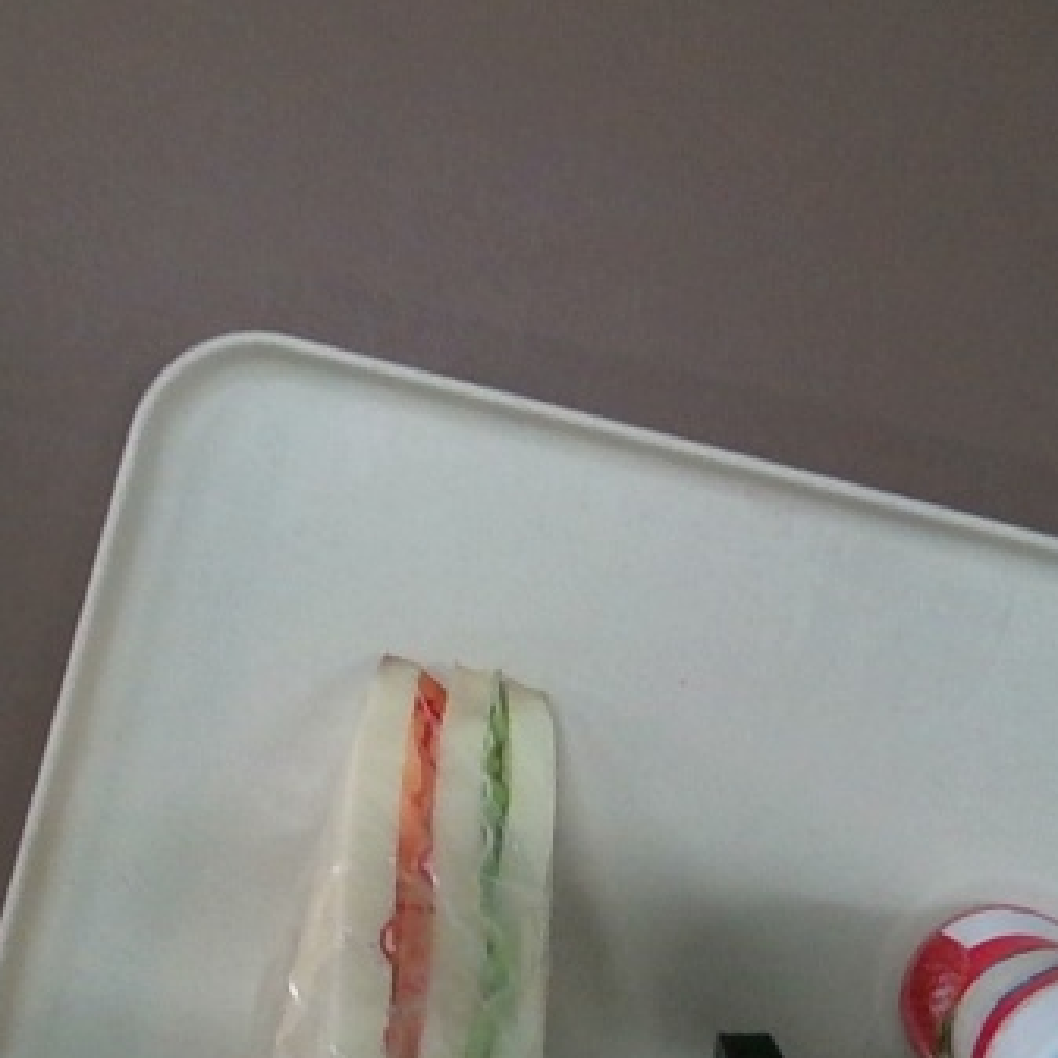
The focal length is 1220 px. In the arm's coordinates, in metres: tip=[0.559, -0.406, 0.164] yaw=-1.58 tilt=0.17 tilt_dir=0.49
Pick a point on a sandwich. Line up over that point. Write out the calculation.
Sandwich: pixel (428, 1003)
Going straight down, the gripper lands at: (417, 838)
Offset right in the picture ≈ 0.004 m
Offset up in the picture ≈ -0.029 m
Picture right, in the arm's axes = (cos(yaw), sin(yaw)) = (cos(-1.58), sin(-1.58)) = (-0.009, -1.000)
Picture up, in the arm's axes = (-sin(yaw), cos(yaw)) = (1.000, -0.009)
Move = offset right * picture right + offset up * picture up = 0.004 * (-0.009, -1.000) + (-0.029) * (1.000, -0.009) = (-0.029, -0.004) m
Target = tip + move = (0.559, -0.406) + (-0.029, -0.004) = (0.530, -0.410) m
Length of the move = sqrt((-0.029)^2 + (-0.004)^2) = 0.029 m
Already lined up (within 0.02 m)? 0.029 >= 0.02, so no
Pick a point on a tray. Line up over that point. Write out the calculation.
Tray: pixel (773, 626)
Going straight down, the gripper lands at: (417, 838)
Offset right in the picture ≈ 0.088 m
Offset up in the picture ≈ 0.044 m
Picture right, in the arm's axes = (cos(yaw), sin(yaw)) = (cos(-1.58), sin(-1.58)) = (-0.009, -1.000)
Picture up, in the arm's axes = (-sin(yaw), cos(yaw)) = (1.000, -0.009)
Move = offset right * picture right + offset up * picture up = 0.088 * (-0.009, -1.000) + 0.044 * (1.000, -0.009) = (0.043, -0.088) m
Target = tip + move = (0.559, -0.406) + (0.043, -0.088) = (0.602, -0.494) m
Length of the move = sqrt(0.043^2 + (-0.088)^2) = 0.098 m
Already lined up (within 0.02 m)? 0.098 >= 0.02, so no
